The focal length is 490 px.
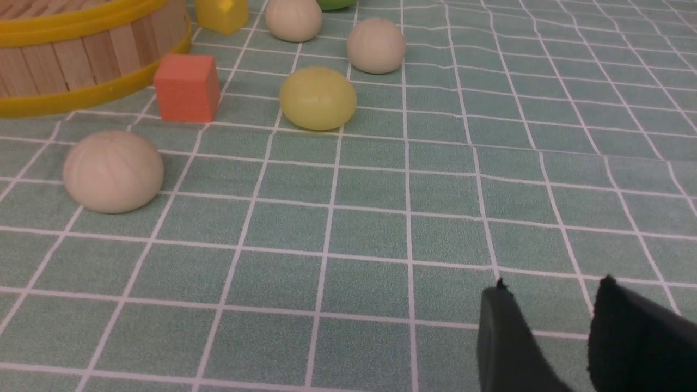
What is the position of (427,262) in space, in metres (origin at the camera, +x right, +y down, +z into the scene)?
(0.040, 0.033, 0.287)

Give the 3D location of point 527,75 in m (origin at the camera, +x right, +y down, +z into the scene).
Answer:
(0.154, -0.118, 0.451)

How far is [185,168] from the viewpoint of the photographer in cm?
33.2

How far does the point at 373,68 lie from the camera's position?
430mm

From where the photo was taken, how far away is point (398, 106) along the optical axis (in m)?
0.402

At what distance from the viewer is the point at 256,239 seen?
0.960 ft

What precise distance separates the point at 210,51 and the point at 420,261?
0.289 m

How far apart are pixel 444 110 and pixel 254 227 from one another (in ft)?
0.626

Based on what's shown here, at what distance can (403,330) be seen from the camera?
0.254 meters

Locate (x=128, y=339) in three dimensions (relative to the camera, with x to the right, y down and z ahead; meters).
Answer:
(-0.112, 0.066, 0.242)

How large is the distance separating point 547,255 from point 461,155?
0.100 meters

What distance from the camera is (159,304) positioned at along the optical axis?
25.7 centimetres

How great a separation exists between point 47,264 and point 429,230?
21.7 centimetres

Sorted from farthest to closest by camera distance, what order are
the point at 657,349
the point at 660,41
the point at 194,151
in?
the point at 660,41, the point at 194,151, the point at 657,349

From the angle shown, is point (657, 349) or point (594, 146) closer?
point (657, 349)

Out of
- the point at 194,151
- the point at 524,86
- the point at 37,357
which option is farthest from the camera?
the point at 524,86

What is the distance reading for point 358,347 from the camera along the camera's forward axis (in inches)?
9.71

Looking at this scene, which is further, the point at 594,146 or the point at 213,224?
the point at 594,146

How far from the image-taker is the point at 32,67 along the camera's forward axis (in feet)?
1.104

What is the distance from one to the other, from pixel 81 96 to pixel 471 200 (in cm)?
29.0

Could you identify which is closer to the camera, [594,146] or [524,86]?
[594,146]

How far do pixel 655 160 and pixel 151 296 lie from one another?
13.81 inches

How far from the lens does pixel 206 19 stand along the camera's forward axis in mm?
470
